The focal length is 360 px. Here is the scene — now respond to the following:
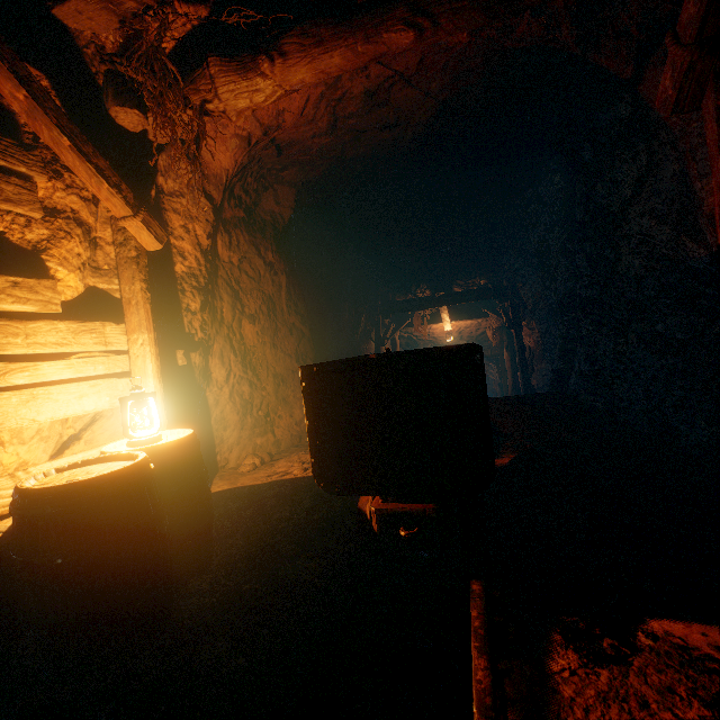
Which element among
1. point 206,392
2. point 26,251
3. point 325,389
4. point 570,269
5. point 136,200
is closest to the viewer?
point 325,389

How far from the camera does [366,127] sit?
4.89m

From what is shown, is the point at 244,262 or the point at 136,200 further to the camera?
the point at 244,262

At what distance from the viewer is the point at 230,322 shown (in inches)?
209

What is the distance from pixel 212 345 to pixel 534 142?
5901mm

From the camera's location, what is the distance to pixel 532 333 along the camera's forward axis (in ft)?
33.5

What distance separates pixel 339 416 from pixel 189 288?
3.14 metres

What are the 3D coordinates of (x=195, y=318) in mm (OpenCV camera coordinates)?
(-1999, -498, 4367)

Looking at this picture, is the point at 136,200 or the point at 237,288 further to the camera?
the point at 237,288

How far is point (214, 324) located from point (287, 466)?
222 cm

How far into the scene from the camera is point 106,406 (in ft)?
9.89

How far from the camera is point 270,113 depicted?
401cm

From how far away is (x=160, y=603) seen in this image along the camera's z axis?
2062mm

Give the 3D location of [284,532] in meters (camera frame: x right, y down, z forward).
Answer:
(-0.68, 1.55, 3.23)

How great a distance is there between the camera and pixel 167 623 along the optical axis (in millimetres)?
2115

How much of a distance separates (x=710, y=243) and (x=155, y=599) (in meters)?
4.82

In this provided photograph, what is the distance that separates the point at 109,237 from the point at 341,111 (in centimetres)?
311

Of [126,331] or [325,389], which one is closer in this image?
[325,389]

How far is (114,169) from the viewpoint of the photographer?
10.1ft

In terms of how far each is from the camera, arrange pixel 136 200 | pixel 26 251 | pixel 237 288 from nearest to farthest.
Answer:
1. pixel 26 251
2. pixel 136 200
3. pixel 237 288

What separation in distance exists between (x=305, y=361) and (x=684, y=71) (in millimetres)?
5947

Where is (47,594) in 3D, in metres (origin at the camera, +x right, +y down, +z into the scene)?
(-1.50, 1.13, 1.73)

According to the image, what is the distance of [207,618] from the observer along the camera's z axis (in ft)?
7.11
